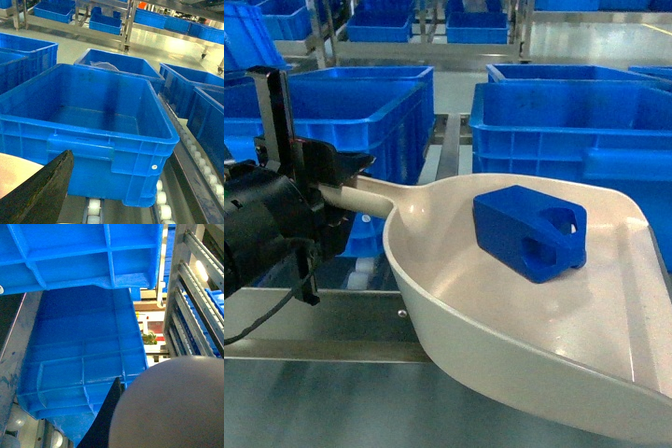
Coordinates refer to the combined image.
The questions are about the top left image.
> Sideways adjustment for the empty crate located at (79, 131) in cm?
Left: 9.0 centimeters
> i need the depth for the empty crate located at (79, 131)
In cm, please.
28.5 centimeters
